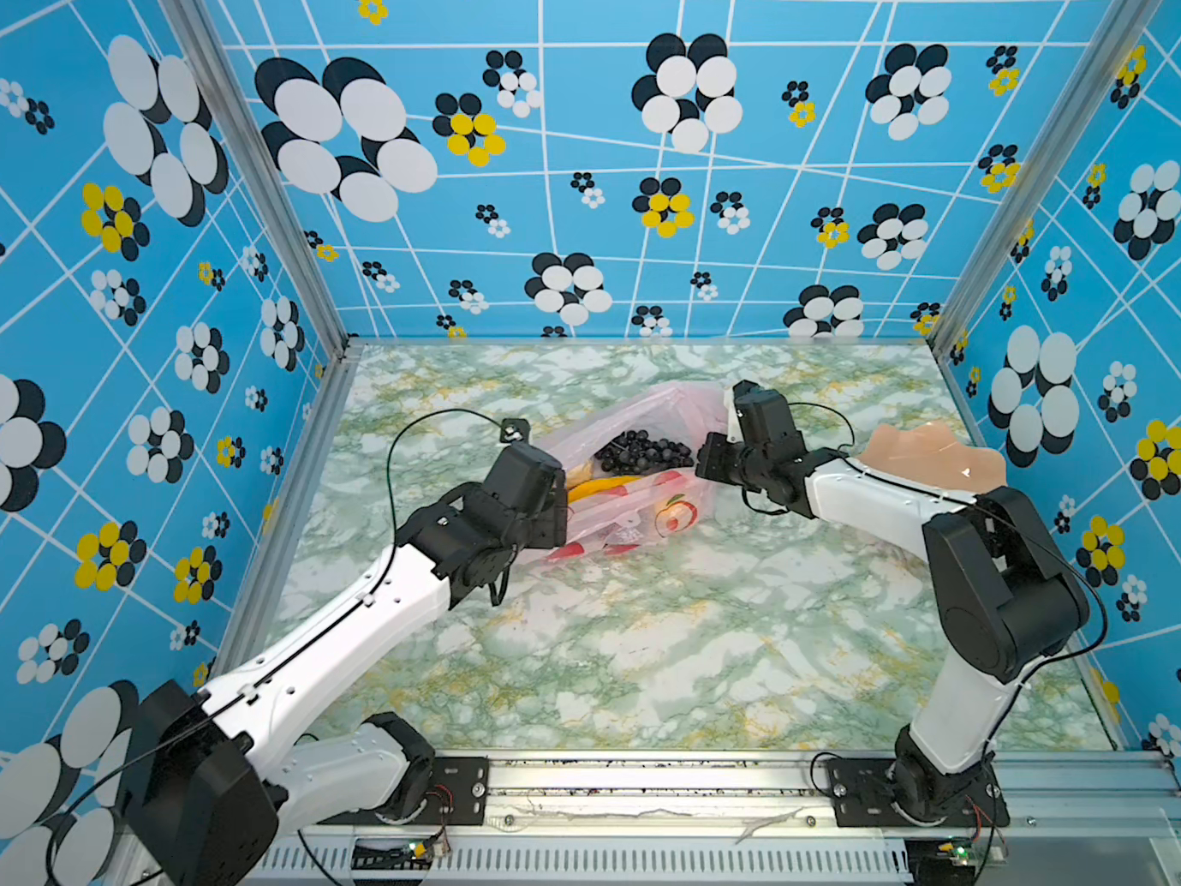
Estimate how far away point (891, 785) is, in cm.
74.4
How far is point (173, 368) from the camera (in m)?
0.808
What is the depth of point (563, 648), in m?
0.866
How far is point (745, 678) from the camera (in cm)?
84.0
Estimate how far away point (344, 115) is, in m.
0.924
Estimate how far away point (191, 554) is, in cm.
83.9
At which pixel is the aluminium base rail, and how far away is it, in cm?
(774, 819), 73.5 cm
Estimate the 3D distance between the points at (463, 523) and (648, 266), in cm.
70.7
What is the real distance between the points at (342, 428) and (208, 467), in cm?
24.1
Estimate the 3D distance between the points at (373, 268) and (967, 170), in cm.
100.2
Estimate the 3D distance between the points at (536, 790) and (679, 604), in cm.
29.5
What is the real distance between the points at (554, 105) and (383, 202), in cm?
32.9
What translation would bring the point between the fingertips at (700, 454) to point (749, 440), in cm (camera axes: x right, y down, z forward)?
3.2, -3.5, -18.6
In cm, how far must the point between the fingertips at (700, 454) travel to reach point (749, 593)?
21.4
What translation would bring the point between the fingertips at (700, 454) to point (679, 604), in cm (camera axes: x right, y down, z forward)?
-4.1, 20.7, -7.6
